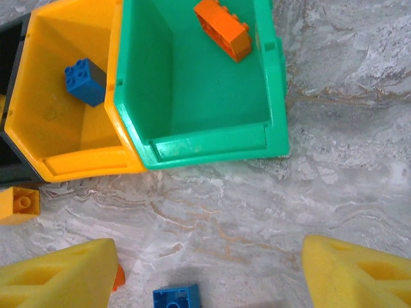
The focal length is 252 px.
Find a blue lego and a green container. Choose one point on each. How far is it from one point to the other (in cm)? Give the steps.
Blue lego: at (83, 82), depth ≈ 26.5 cm
Green container: at (193, 96), depth ≈ 25.7 cm
Gap across the image ≈ 11.8 cm
Depth gap = 26.5 - 25.7 = 0.8 cm
Total distance = √(gap across the image² + depth gap²) = √(11.8² + 0.8²) = 11.8 cm
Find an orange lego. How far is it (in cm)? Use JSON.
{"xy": [221, 29], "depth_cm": 22.8}
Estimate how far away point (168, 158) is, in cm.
20.8
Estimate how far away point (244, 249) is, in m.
0.204
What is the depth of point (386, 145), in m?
0.188
